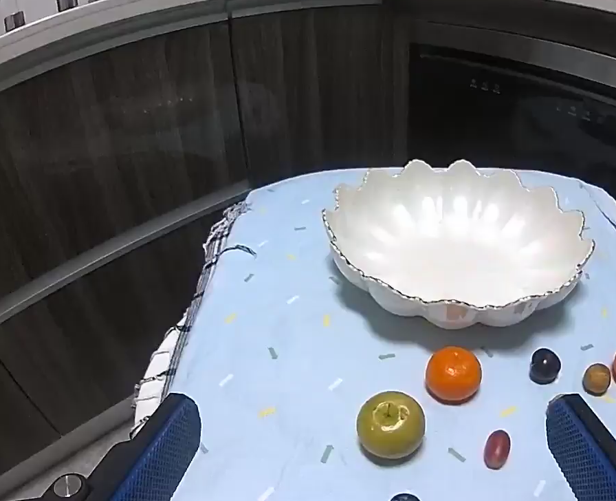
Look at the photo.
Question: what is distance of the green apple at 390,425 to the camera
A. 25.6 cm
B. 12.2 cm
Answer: A

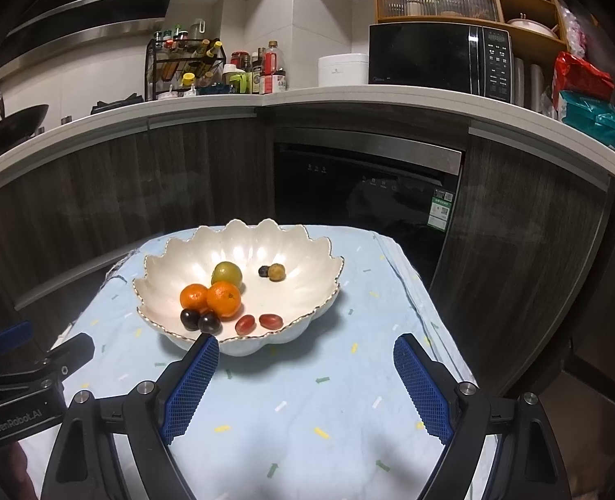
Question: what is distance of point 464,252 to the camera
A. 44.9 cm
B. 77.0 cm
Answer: A

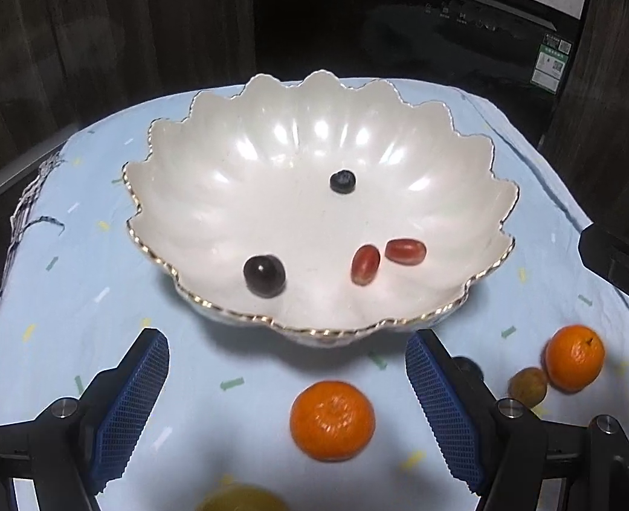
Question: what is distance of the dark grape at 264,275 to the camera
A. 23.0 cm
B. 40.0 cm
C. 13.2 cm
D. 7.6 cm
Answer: A

